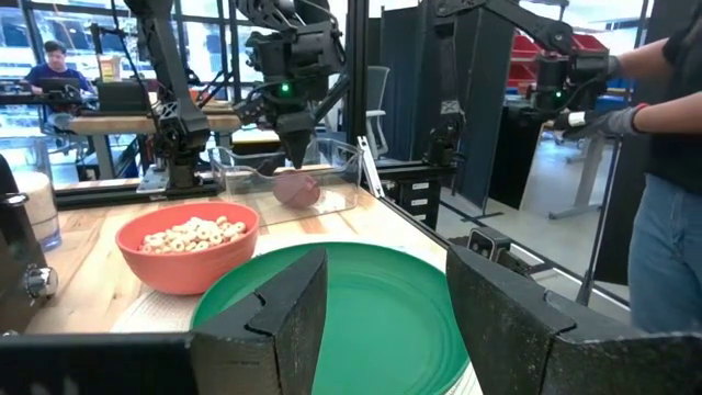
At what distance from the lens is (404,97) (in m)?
3.686

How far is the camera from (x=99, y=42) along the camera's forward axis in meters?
3.054

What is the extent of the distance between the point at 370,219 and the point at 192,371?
23.44 inches

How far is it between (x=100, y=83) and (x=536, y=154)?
10.101 feet

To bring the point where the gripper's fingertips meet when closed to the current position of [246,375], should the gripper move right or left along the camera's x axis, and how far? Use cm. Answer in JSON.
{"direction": "left", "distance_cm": 2.5}

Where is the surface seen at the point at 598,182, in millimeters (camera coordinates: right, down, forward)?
(2157, -168, 3117)

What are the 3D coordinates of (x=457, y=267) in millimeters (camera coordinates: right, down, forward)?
(28, 18, 95)

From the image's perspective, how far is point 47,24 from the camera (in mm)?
3429

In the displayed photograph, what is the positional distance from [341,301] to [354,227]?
217 mm

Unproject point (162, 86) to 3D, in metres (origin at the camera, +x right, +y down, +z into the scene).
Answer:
(-0.350, -0.211, 0.643)

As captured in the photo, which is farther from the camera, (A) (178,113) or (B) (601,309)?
(B) (601,309)

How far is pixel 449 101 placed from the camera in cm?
84.9

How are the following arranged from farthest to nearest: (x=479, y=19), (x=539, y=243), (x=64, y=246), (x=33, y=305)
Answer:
(x=479, y=19), (x=539, y=243), (x=64, y=246), (x=33, y=305)

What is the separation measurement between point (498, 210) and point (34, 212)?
308.9 cm

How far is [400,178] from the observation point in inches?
34.28

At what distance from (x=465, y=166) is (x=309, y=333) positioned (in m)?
3.291

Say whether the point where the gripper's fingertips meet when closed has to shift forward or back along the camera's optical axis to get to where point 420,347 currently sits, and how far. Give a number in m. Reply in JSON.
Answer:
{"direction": "forward", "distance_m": 0.214}

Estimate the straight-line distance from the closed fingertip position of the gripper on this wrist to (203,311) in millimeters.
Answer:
270

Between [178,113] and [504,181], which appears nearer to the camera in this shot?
[178,113]

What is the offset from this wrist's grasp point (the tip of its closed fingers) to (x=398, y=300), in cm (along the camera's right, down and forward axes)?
(3.8, 8.9, 28.0)

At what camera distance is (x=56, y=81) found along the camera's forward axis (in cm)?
351.8

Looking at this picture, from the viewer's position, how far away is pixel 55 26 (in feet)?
11.311

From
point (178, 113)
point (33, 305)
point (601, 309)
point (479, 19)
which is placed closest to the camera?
point (33, 305)

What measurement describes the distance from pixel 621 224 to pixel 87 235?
2225 millimetres

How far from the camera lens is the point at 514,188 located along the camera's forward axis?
3.112 meters

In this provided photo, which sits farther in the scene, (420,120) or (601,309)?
(420,120)

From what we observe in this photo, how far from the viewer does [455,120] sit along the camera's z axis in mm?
860
